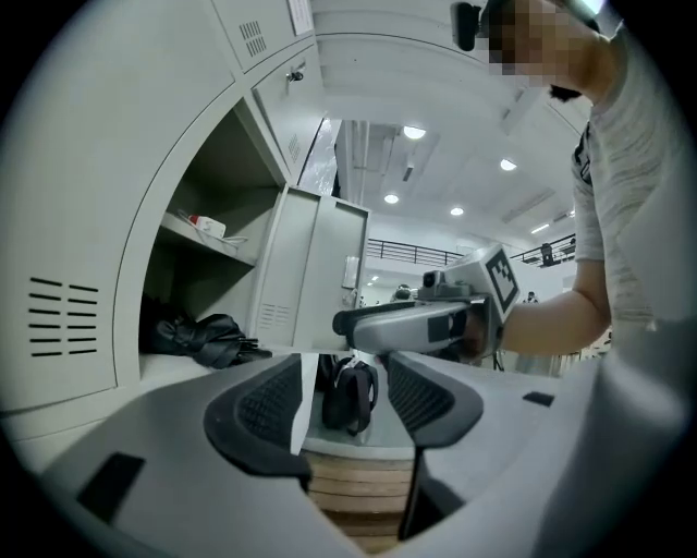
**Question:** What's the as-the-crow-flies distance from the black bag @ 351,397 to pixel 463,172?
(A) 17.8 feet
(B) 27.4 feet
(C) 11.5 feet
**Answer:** A

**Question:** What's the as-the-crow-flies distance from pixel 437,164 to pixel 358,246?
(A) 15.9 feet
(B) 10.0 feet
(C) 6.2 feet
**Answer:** A

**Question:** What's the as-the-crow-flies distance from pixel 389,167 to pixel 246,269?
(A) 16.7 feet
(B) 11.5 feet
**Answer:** A

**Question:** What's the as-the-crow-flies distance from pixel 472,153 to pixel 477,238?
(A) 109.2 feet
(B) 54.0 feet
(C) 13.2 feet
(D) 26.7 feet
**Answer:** C

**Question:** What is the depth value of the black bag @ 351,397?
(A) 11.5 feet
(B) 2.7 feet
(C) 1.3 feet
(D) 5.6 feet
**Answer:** B

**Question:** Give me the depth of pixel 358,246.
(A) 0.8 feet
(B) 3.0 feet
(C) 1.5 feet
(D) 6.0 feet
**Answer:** C

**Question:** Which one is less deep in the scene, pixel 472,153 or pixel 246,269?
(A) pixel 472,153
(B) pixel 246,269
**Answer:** B

